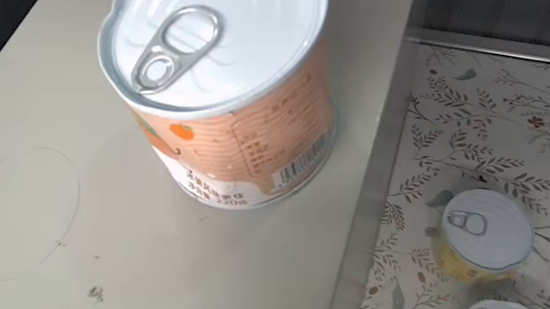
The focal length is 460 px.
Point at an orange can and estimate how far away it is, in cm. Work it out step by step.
Position in the image: (217, 73)
Endpoints: (105, 75), (323, 65)
Size in pixels = √((323 − 105)² + (75 − 65)²) = 218 px
Real size ≈ 6.6 cm
Distance = focal length × real size / size in pixels = 460 × 6.6 / 218 = 13.9 cm
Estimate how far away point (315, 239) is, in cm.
16.2
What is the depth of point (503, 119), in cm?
53.5
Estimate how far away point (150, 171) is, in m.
0.195
